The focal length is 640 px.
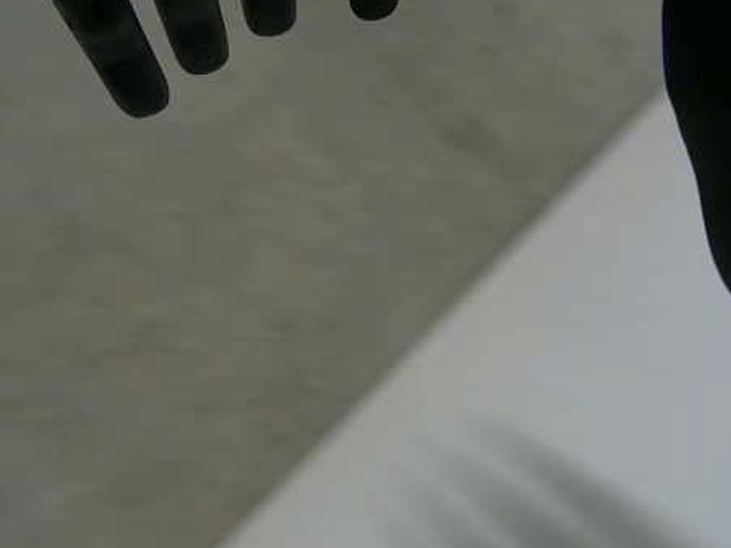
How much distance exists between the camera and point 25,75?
47.0 cm

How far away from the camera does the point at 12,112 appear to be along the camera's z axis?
0.47 m

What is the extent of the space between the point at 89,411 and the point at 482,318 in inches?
12.52

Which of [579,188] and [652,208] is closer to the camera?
[652,208]

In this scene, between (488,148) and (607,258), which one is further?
(488,148)

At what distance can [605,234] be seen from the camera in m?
0.48

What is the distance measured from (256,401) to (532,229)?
0.29 meters

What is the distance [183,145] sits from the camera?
506 mm

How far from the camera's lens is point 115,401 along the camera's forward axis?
507 millimetres

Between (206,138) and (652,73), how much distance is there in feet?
1.46

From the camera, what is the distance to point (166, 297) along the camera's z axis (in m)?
0.51

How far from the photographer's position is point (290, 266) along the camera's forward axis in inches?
21.18

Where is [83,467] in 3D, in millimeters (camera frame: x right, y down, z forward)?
(-218, 150, 503)

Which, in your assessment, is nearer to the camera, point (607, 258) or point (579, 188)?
point (607, 258)

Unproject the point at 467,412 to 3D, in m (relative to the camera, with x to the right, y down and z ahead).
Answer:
(0.069, 0.094, 0.431)

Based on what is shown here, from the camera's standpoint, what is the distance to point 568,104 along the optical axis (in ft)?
1.97

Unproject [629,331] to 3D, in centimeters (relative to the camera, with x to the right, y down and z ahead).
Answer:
(16.0, 3.5, 38.0)

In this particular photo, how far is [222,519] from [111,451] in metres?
0.11

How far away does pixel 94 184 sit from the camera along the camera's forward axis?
489 millimetres

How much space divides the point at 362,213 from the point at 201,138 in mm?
146

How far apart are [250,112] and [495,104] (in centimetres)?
22.4
